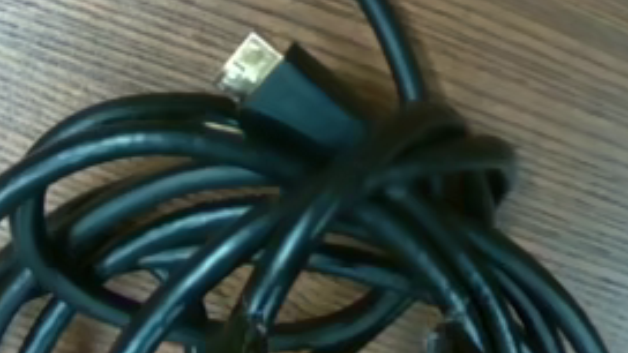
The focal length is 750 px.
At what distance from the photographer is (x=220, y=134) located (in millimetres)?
132

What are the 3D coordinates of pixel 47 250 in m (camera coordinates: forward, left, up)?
(0.136, 0.047, -0.013)

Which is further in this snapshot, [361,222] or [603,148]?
[603,148]

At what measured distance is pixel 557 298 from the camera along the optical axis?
141 millimetres

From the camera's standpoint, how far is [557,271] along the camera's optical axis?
6.68 inches

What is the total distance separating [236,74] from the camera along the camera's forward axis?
6.01 inches

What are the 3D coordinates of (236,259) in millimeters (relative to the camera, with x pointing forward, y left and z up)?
(127, 13, -13)

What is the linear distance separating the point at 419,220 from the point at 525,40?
0.171 feet

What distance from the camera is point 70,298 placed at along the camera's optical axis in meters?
0.139

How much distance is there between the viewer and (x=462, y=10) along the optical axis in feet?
0.506

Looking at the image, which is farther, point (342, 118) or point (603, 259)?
point (603, 259)

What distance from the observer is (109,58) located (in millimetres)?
152

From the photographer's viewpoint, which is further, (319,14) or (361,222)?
(319,14)

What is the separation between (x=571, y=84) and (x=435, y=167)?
0.157 feet

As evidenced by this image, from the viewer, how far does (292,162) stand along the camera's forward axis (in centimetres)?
13.4

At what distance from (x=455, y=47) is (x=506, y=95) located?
16 millimetres

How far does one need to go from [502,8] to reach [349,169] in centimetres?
5.7

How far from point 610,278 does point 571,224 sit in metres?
0.016

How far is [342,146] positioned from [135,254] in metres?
0.043

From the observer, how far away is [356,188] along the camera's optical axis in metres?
0.124

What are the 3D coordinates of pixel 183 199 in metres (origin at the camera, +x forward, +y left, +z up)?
(0.153, 0.026, -0.004)
